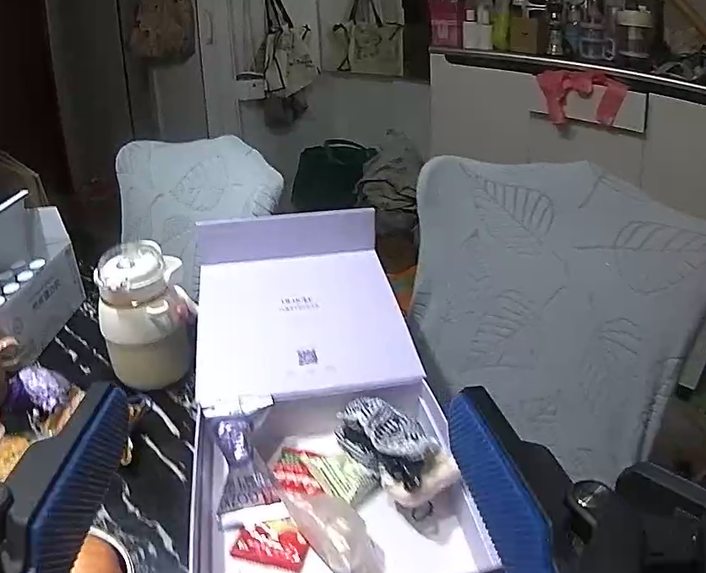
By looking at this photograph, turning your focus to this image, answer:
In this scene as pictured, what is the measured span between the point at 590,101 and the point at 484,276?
0.991 meters

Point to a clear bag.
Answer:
(337, 529)

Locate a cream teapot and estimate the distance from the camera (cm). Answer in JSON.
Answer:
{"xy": [143, 331], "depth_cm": 51.5}

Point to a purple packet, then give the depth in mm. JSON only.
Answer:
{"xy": [240, 457], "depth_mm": 416}

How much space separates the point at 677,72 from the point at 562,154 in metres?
0.471

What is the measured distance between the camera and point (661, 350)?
55.6 centimetres

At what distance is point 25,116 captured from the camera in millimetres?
3064

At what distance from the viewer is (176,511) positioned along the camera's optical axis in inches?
16.59

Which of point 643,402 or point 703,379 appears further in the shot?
point 703,379

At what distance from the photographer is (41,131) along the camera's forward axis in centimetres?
319.8

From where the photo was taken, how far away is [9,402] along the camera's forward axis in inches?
20.10

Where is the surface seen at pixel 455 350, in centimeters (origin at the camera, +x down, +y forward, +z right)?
(9.0, 71.6, 14.5)

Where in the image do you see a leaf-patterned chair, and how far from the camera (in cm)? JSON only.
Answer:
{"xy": [565, 305], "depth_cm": 63.4}

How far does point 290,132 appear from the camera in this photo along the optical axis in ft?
7.443

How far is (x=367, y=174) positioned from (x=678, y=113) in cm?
133.3

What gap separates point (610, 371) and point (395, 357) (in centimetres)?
29.6

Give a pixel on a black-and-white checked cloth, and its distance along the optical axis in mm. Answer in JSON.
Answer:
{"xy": [383, 436], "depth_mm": 413}

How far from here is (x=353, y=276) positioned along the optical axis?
2.059ft

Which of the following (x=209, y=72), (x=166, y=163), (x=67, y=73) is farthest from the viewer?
(x=67, y=73)

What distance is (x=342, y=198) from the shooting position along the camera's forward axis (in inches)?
88.71

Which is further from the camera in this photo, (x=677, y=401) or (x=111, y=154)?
(x=111, y=154)

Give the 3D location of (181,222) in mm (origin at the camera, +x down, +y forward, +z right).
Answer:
(-105, 816, -282)
